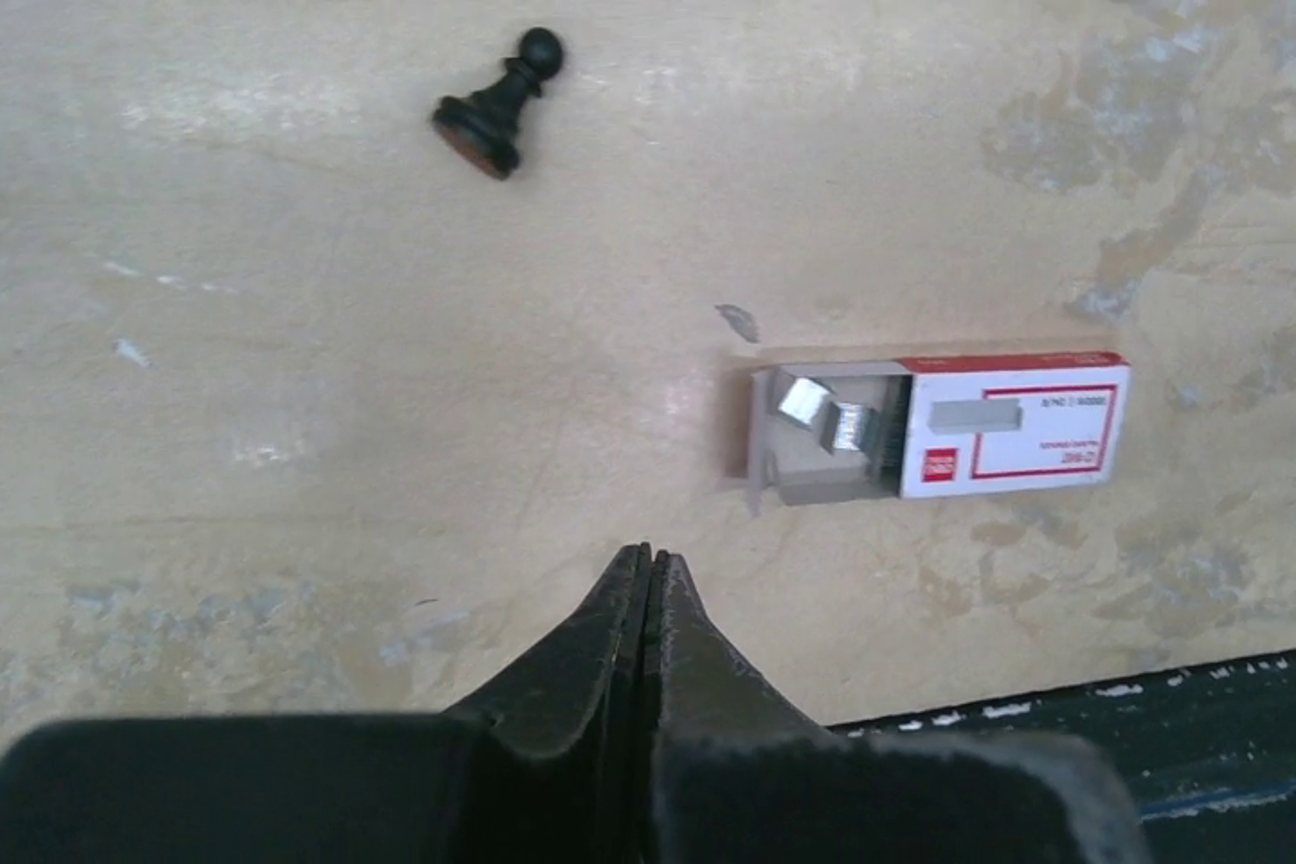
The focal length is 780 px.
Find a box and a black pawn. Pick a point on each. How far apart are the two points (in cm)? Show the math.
Box: at (918, 427), depth ≈ 21.1 cm
Black pawn: at (477, 117), depth ≈ 16.0 cm
Offset in the image plane ≈ 12.4 cm
Depth offset = 21.1 - 16.0 = 5.1 cm
Distance = √(offset in the image plane² + depth offset²) = √(12.4² + 5.1²) = 13.4 cm
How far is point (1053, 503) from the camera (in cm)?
24.8
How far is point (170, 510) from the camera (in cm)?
19.4
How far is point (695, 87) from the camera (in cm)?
18.4
